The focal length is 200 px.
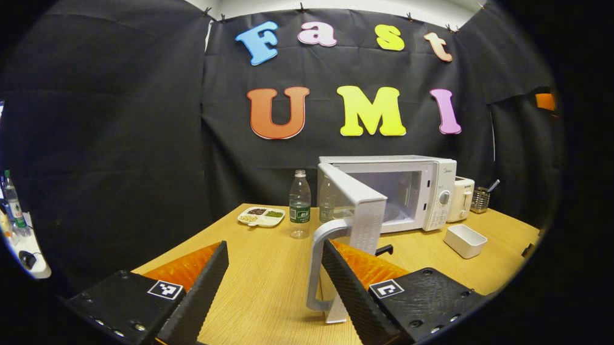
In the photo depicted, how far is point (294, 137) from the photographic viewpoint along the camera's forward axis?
884mm

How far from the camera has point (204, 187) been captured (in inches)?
33.56

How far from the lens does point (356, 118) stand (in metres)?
0.89

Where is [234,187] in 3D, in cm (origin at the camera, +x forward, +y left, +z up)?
(89.4, 35.0, -8.8)

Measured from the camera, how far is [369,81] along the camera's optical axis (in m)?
0.87

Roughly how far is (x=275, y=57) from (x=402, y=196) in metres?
0.95

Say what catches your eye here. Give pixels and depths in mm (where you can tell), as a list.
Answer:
- white microwave (434, 190): 454 mm
- divided snack plate (261, 216): 642 mm
- utensil holder (481, 199)
- wooden table (257, 277): 333 mm
- water bottle (299, 203)

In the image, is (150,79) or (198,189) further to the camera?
(198,189)

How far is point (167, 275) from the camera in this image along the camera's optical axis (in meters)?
0.07

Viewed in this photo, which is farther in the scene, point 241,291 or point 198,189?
point 198,189

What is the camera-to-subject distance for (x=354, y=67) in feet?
2.85

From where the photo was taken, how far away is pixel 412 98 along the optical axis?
858 millimetres

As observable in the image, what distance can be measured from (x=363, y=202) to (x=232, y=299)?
299mm

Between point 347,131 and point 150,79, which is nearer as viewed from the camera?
point 150,79

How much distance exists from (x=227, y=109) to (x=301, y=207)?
669 millimetres

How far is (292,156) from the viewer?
887 mm

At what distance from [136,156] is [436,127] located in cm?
138.8

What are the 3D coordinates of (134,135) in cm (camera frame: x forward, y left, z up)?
(50.7, 64.5, 14.5)
